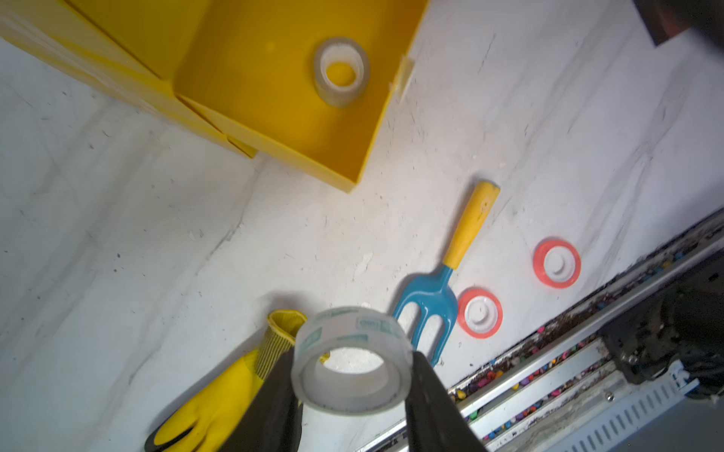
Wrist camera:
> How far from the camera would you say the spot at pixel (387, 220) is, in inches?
11.8
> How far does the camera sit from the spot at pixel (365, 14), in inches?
8.8
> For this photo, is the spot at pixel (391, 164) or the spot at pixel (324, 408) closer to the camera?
spot at pixel (324, 408)
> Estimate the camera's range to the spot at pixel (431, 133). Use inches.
12.1
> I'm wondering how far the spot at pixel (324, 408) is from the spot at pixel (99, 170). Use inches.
13.9
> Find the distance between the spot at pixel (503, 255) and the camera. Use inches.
12.1
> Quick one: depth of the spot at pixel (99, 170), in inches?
11.1
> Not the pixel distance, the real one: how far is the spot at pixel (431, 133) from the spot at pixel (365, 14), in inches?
5.4
